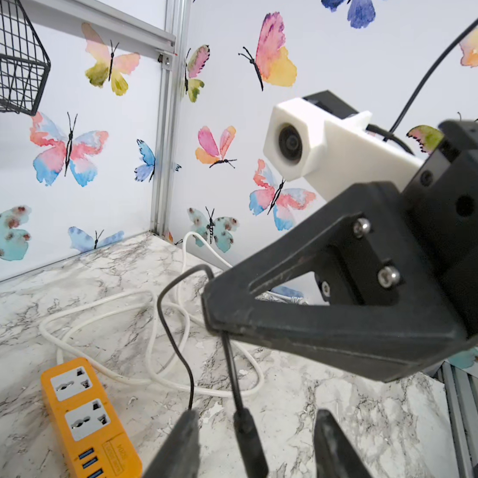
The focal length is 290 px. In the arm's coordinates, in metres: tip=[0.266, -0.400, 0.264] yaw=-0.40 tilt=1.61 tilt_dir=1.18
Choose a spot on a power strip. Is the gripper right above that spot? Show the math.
Power strip: pixel (101, 457)
Spot straight below the gripper: (251, 420)
Gap right in the image ~ -0.092 m
Gap up in the image ~ 0.110 m, after correcting for the viewing angle (in raw pixels, the point is below the landing spot)
Image right, in the arm's axes = (cos(yaw), sin(yaw)) = (cos(-0.40), sin(-0.40)) = (0.921, -0.389)
Image up, in the arm's axes = (-sin(yaw), cos(yaw)) = (0.389, 0.921)
Move = gap right * image right + gap up * image up = -0.092 * (0.921, -0.389) + 0.110 * (0.389, 0.921) = (-0.042, 0.137) m
Target = tip + move = (0.266, -0.400) + (-0.042, 0.137) = (0.224, -0.263) m
Length of the move = sqrt((-0.042)**2 + 0.137**2) = 0.143 m
Lined up (within 0.02 m)? 0.143 >= 0.02, so no
